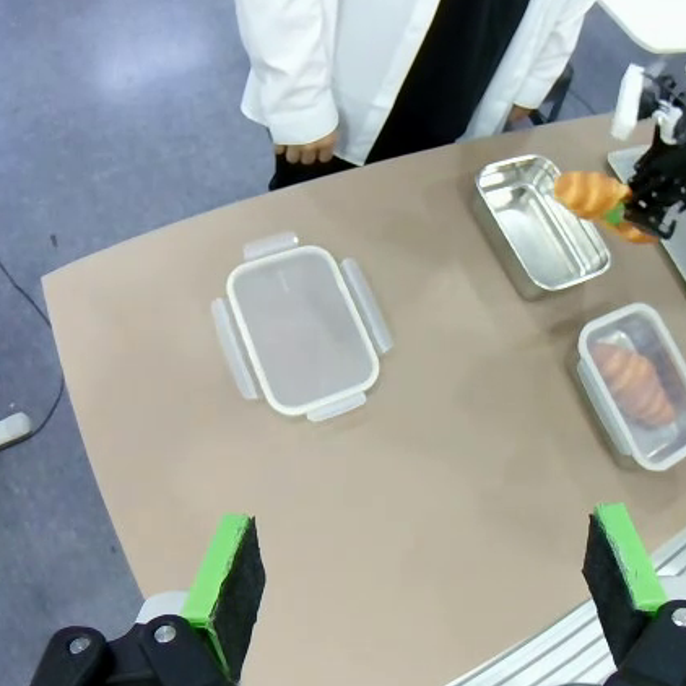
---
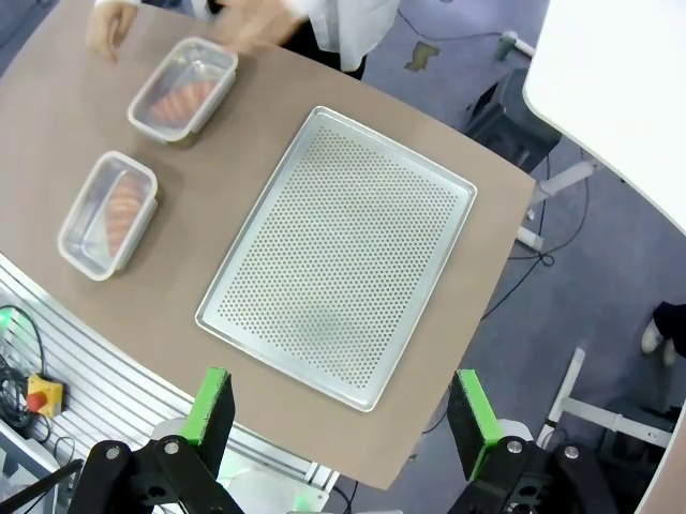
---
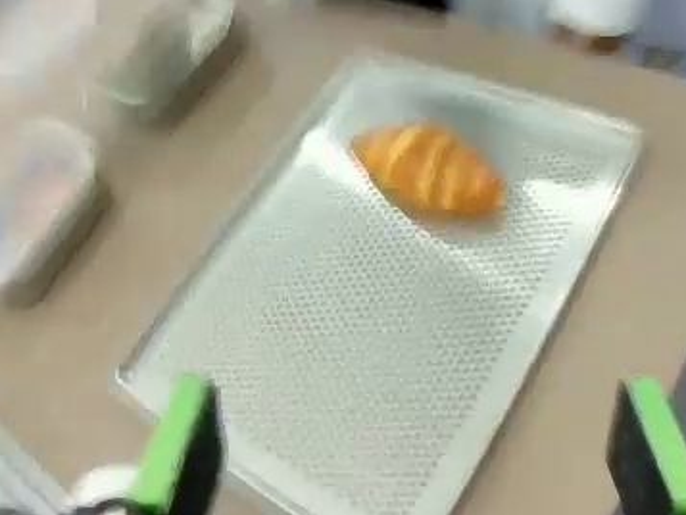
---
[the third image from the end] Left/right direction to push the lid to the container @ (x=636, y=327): right.
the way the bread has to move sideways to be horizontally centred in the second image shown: right.
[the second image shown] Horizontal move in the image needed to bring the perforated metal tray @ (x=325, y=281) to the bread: left.
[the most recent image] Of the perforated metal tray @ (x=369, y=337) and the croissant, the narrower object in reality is the croissant.
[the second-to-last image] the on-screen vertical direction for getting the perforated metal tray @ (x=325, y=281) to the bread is up
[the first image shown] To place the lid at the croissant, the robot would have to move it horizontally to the right in the image.
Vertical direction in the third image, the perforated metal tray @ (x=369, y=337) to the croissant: up.
